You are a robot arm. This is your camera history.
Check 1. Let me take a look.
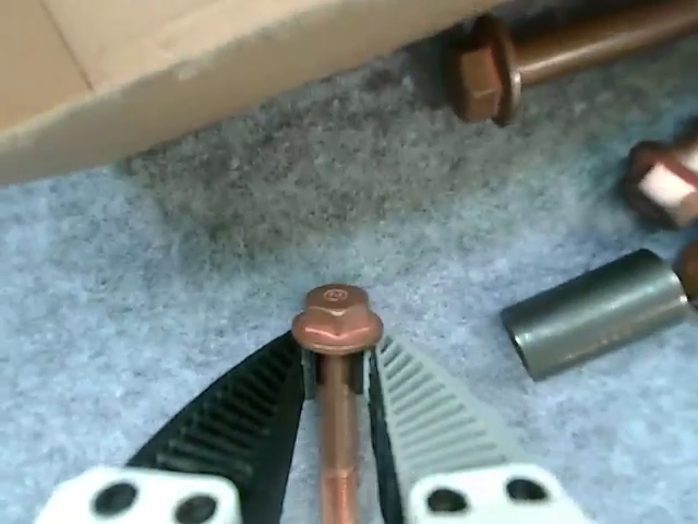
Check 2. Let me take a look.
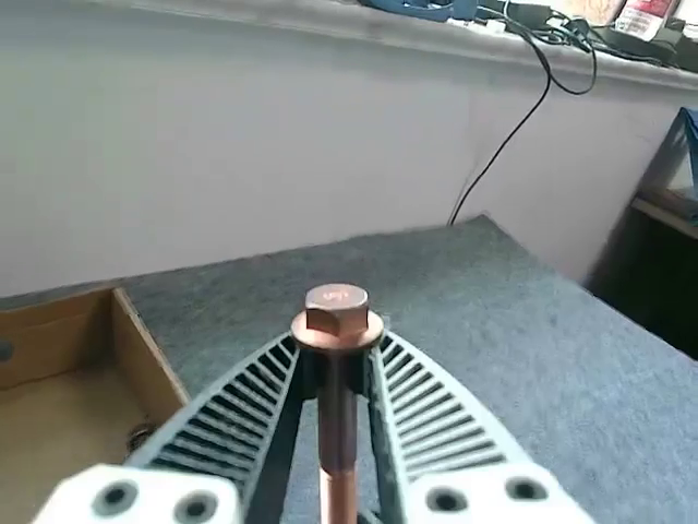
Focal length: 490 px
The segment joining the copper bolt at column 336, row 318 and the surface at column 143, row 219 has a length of 36.9 cm.
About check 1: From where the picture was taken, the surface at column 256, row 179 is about 10.9 cm away.
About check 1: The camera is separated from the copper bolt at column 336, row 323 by 10.0 cm.
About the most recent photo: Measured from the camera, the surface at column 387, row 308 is 50.8 cm away.
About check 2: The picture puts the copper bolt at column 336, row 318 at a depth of 11.5 cm.
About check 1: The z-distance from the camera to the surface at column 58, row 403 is 12.7 cm.
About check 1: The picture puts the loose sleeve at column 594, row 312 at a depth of 10.0 cm.
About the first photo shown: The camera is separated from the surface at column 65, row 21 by 9.7 cm.
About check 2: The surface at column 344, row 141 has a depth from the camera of 51.7 cm.
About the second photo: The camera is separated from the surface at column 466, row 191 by 69.2 cm.
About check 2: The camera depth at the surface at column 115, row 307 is 33.3 cm.
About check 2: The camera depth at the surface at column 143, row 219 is 43.4 cm.
